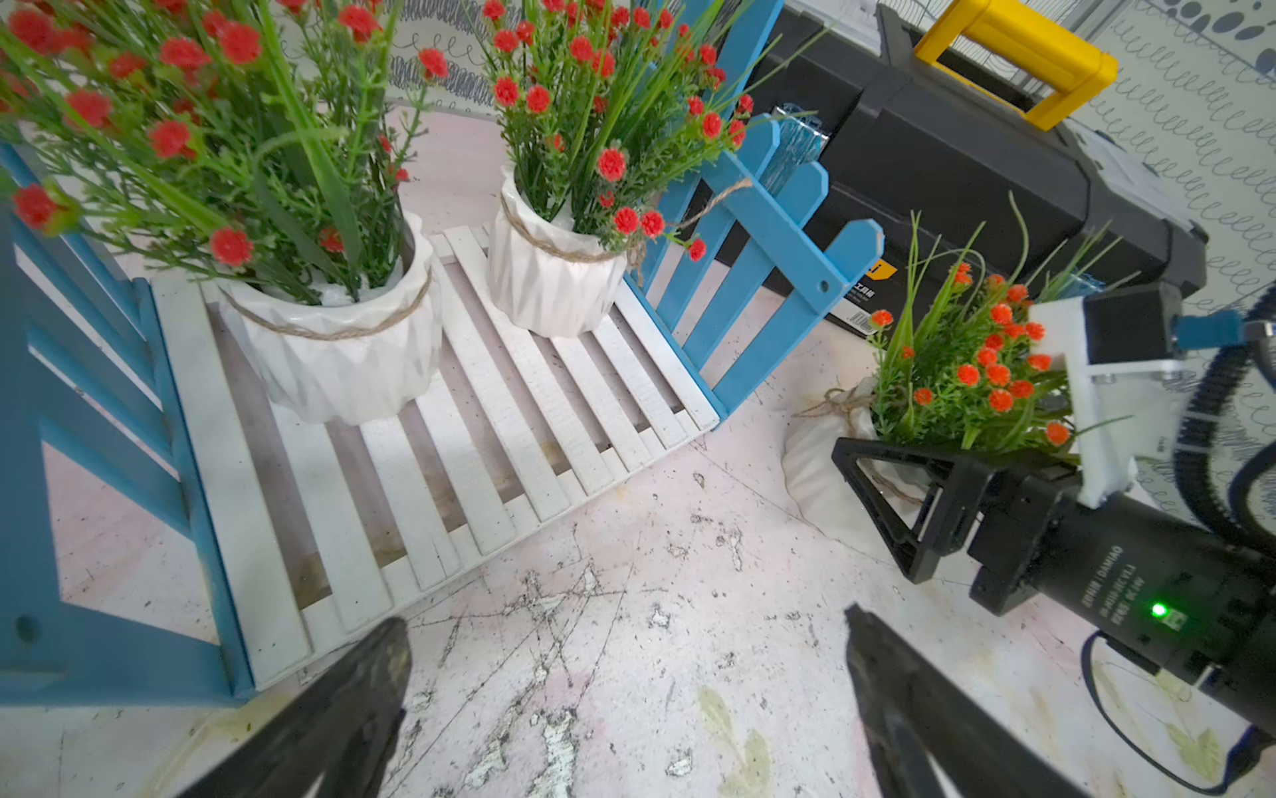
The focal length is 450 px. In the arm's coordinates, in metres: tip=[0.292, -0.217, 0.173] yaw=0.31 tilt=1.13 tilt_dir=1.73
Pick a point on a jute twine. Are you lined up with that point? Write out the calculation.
Jute twine: at (835, 403)
Where the gripper would land, going straight down: (530, 700)
Offset right in the picture ≈ 0.179 m
Offset up in the picture ≈ 0.160 m
Picture right, in the arm's axes = (cos(yaw), sin(yaw)) = (cos(0.31), sin(0.31)) = (0.952, 0.305)
Picture up, in the arm's axes = (-sin(yaw), cos(yaw)) = (-0.305, 0.952)
Move = offset right × picture right + offset up × picture up = 0.179 × (0.952, 0.305) + 0.160 × (-0.305, 0.952) = (0.122, 0.207) m
Target = tip + move = (0.292, -0.217) + (0.122, 0.207) = (0.414, -0.010) m
Length of the move = √(0.122² + 0.207²) = 0.240 m
Lined up (within 0.02 m)? 0.240 ≥ 0.02, so no
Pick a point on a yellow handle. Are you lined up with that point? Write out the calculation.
Yellow handle: at (1039, 45)
Where the gripper would land, going straight down: (530, 700)
Offset right in the picture ≈ 0.274 m
Offset up in the picture ≈ 0.347 m
Picture right, in the arm's axes = (cos(yaw), sin(yaw)) = (cos(0.31), sin(0.31)) = (0.952, 0.305)
Picture up, in the arm's axes = (-sin(yaw), cos(yaw)) = (-0.305, 0.952)
Move = offset right × picture right + offset up × picture up = 0.274 × (0.952, 0.305) + 0.347 × (-0.305, 0.952) = (0.155, 0.414) m
Target = tip + move = (0.292, -0.217) + (0.155, 0.414) = (0.447, 0.197) m
Length of the move = √(0.155² + 0.414²) = 0.442 m
Lined up (within 0.02 m)? 0.442 ≥ 0.02, so no
